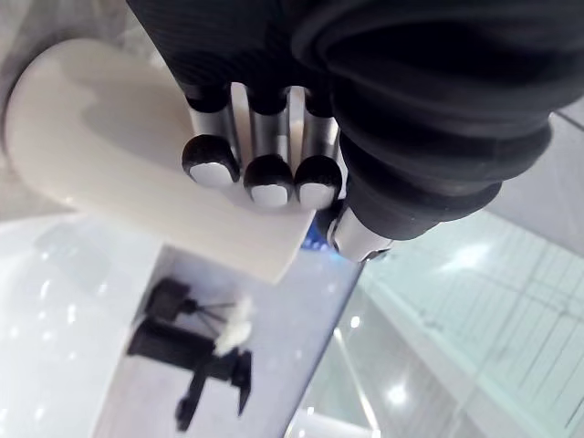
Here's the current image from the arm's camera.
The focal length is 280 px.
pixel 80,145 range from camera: 12 centimeters
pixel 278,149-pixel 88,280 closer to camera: pixel 278,149
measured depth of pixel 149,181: 12 centimeters
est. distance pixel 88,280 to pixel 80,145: 25 centimeters
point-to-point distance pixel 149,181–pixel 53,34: 7 centimeters
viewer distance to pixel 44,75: 11 centimeters
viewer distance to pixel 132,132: 12 centimeters
